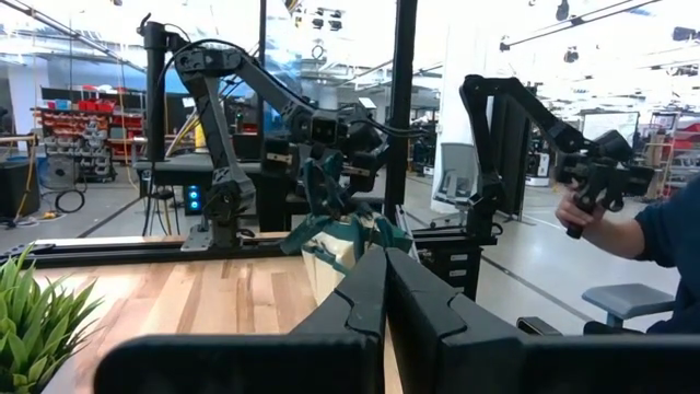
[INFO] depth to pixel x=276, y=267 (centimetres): 68
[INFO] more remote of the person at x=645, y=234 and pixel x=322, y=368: person at x=645, y=234
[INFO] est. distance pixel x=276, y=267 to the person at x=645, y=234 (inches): 25
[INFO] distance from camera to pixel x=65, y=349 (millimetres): 285
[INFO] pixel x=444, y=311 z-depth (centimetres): 7
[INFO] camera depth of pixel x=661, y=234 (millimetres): 547
